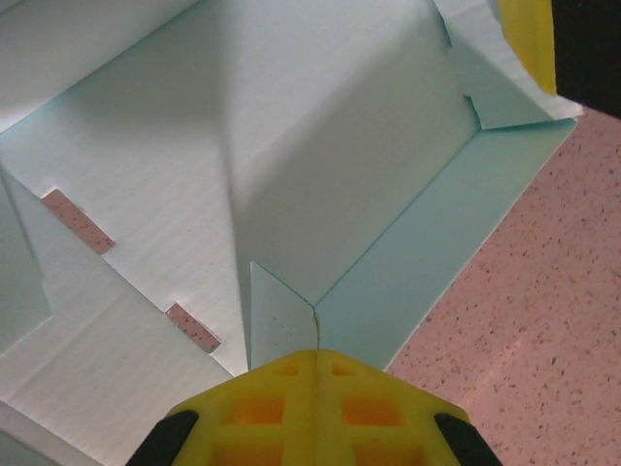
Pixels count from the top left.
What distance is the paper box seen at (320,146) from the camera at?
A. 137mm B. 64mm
A. 137mm
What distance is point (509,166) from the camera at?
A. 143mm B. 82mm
A. 143mm
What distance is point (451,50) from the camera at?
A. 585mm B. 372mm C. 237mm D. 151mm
D. 151mm
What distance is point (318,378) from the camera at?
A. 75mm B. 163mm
A. 75mm
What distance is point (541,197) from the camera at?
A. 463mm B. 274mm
B. 274mm
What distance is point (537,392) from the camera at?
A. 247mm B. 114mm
A. 247mm
